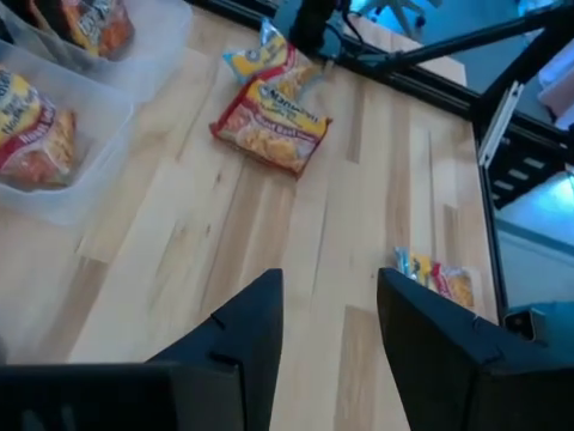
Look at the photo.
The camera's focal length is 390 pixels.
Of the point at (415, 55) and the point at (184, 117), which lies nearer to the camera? point at (184, 117)
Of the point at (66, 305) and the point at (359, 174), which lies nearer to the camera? point at (66, 305)
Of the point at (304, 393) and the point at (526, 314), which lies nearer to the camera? point at (304, 393)
